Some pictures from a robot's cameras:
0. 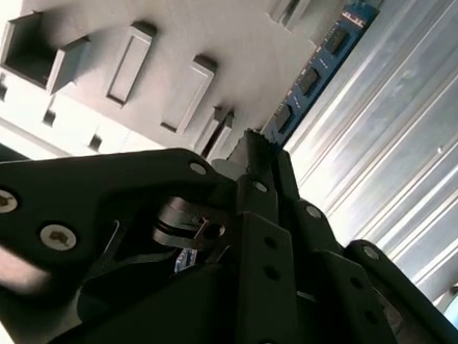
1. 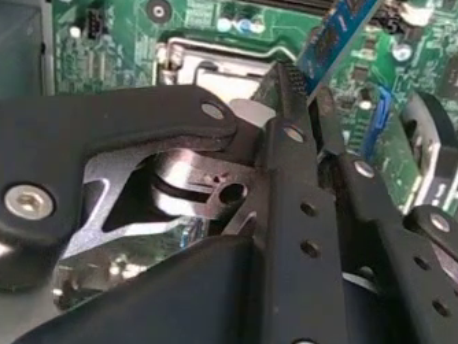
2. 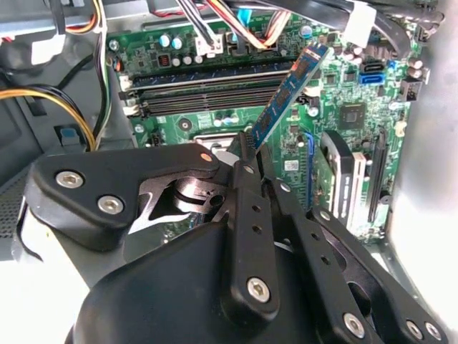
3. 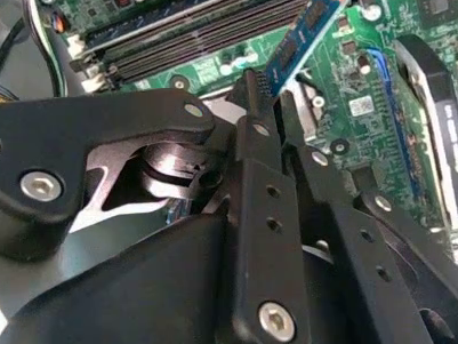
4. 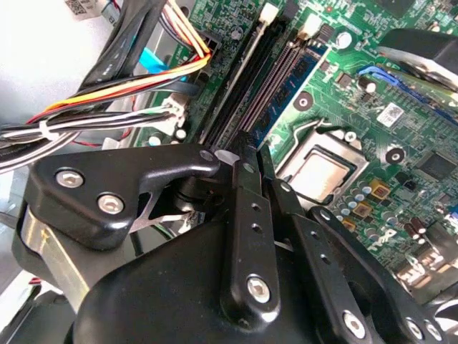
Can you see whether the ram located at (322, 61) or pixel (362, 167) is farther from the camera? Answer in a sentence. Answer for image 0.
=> Between the ram located at (322, 61) and pixel (362, 167), the object deeper in the scene is pixel (362, 167).
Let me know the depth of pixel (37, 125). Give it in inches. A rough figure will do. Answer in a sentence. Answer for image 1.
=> Pixel (37, 125) is at a depth of 4 inches.
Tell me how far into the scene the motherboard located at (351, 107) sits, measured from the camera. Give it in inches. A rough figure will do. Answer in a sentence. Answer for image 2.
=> The camera sees the motherboard located at (351, 107) at a depth of 9 inches.
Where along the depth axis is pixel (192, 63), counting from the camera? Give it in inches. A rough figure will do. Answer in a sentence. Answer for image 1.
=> Seen from the camera, pixel (192, 63) lies at a depth of 10 inches.
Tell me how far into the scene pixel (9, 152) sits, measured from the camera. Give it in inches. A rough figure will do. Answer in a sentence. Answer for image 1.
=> Seen from the camera, pixel (9, 152) lies at a depth of 3 inches.
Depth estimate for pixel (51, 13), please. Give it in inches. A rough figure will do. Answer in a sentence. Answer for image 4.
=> Pixel (51, 13) sits 7 inches from the camera.
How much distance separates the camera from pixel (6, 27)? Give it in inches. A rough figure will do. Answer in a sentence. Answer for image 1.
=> The estimated depth of pixel (6, 27) from the camera is 9 inches.
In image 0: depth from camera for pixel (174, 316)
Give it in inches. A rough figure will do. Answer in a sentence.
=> Relative to the camera, pixel (174, 316) sits at a depth of 3 inches.
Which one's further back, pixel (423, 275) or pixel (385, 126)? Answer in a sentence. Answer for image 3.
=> Of pixel (423, 275) and pixel (385, 126), the one farther from the camera is pixel (385, 126).
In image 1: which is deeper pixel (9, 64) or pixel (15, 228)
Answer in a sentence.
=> Given pixel (9, 64) and pixel (15, 228), the farther one from the lens is pixel (9, 64).
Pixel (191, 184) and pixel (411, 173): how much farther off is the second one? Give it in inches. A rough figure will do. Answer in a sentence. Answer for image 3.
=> Behind pixel (191, 184), at a greater camera distance, sits pixel (411, 173), by 6 inches.
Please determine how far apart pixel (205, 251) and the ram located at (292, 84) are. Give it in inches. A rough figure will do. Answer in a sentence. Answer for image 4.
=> The actual distance between pixel (205, 251) and the ram located at (292, 84) is close to 4 inches.
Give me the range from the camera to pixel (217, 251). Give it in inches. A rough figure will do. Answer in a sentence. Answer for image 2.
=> The camera sees pixel (217, 251) at a depth of 3 inches.
